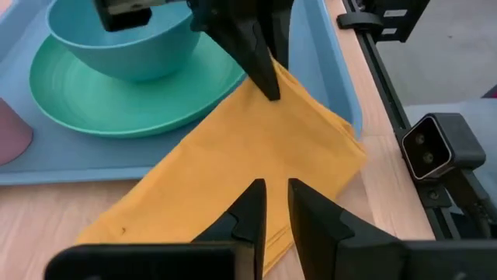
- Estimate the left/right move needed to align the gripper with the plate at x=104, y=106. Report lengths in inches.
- 7 in left.
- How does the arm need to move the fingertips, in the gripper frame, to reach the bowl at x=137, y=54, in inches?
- 4 in left / 2 in up / 5 in forward.
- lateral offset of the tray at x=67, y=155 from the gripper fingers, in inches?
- 8 in left.
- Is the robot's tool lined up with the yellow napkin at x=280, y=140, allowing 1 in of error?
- Yes.
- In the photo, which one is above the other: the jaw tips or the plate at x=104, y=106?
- The plate at x=104, y=106.
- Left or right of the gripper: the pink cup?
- Left.
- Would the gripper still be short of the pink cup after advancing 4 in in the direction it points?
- Yes.
